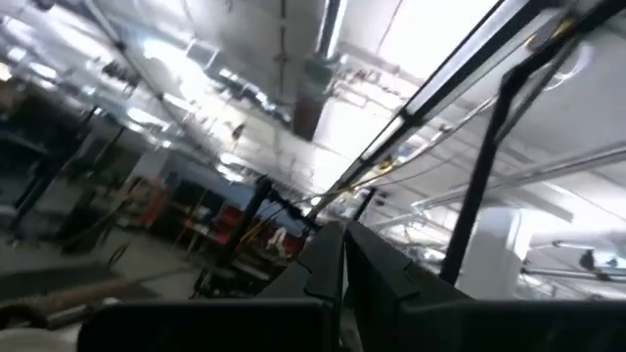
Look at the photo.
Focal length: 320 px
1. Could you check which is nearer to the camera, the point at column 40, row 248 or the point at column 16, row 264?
point at column 16, row 264
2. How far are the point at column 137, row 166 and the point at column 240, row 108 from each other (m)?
1.78
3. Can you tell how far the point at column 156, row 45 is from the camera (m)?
2.89
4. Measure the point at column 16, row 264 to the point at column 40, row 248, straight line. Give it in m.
0.49
